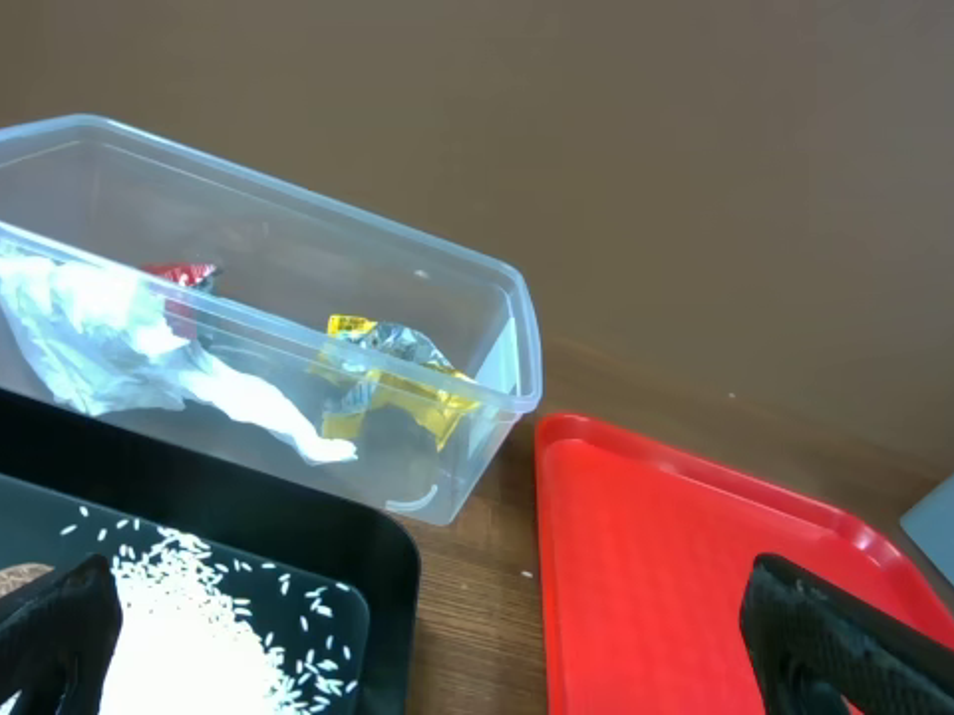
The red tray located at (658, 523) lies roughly 37 cm from the fingertips.
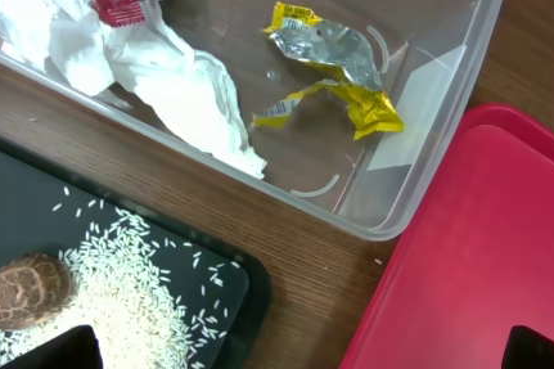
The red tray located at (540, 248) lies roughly 32 cm from the fingertips.
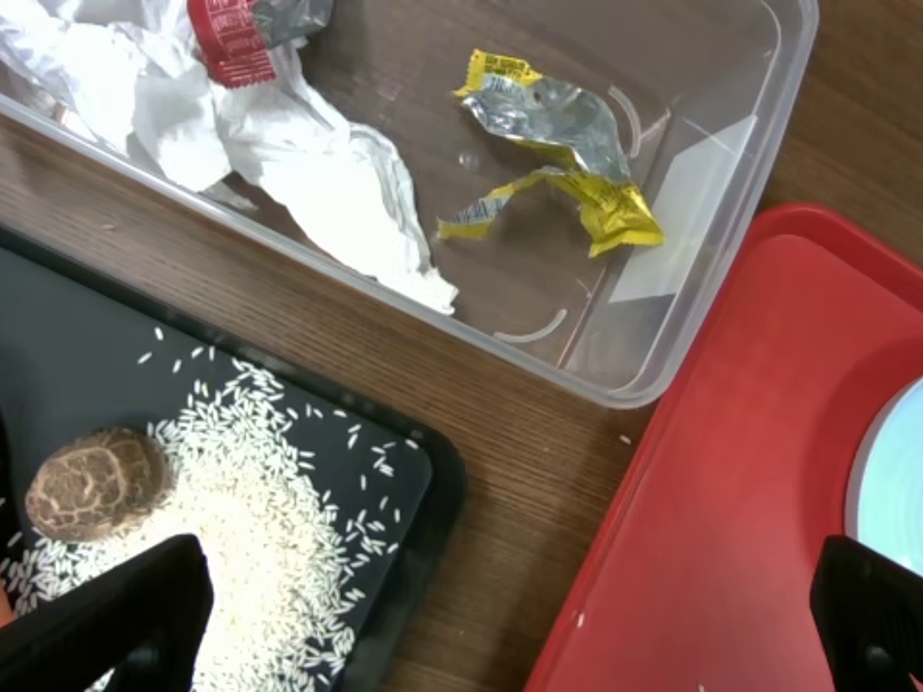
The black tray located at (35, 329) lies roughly 26 cm from the fingertips.
